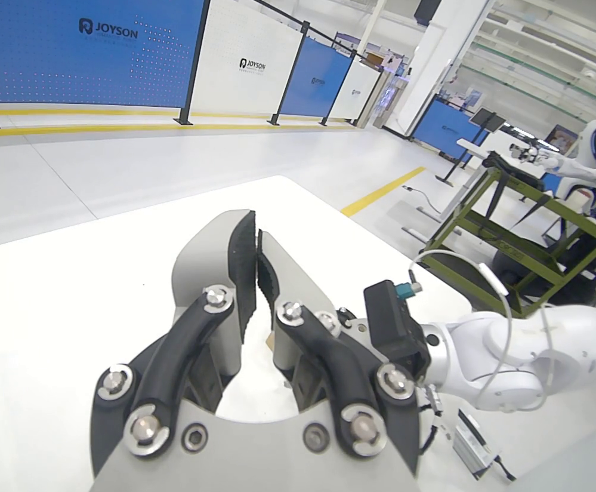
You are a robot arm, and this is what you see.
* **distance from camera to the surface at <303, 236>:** 0.63 m
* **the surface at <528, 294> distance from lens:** 2.11 m
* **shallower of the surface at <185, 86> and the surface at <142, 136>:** the surface at <142, 136>
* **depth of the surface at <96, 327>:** 0.30 m
